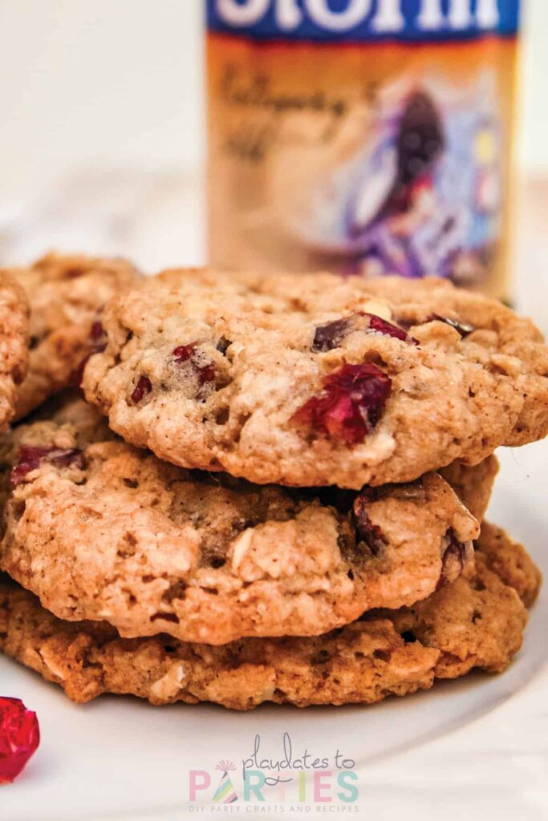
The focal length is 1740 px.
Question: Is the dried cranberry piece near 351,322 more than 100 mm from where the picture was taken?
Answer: Yes.

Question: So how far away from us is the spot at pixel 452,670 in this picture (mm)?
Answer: 251

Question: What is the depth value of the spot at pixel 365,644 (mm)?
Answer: 248

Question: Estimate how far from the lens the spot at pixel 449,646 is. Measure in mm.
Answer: 250

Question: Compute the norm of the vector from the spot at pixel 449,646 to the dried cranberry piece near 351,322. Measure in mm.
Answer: 49

